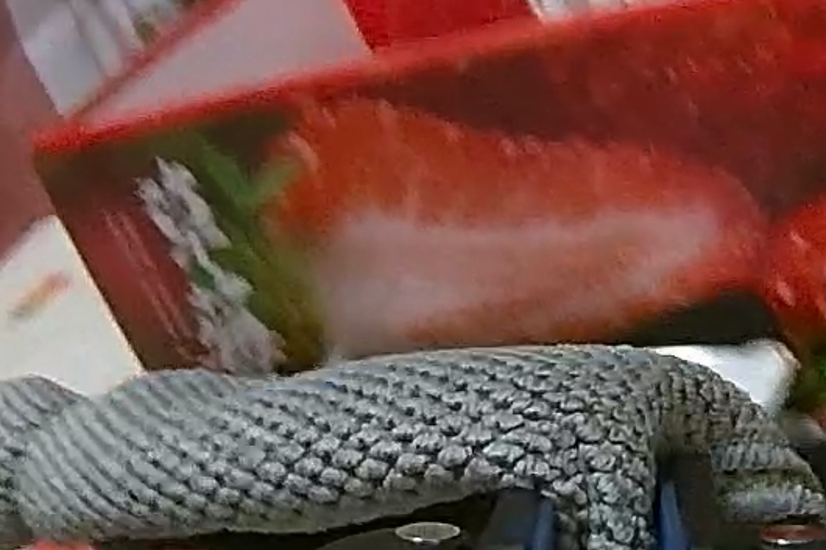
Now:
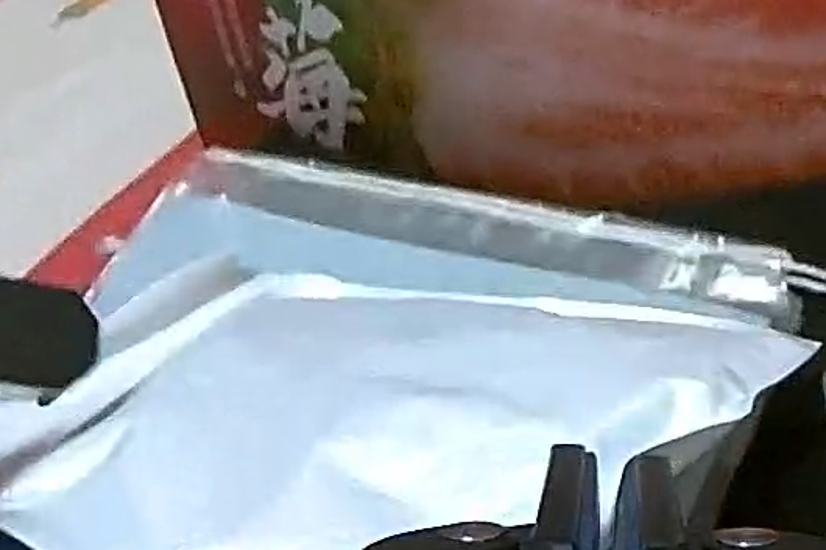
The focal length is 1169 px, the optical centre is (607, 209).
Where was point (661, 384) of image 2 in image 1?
hidden
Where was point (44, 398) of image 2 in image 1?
out of view
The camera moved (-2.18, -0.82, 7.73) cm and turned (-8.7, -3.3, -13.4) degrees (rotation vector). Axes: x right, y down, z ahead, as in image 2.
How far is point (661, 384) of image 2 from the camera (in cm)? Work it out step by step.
In image 1: hidden, so can't triangulate
Estimated depth ≈ 16.7 cm
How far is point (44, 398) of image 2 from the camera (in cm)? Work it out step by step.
In image 1: out of view, so can't triangulate
Estimated depth ≈ 17.9 cm
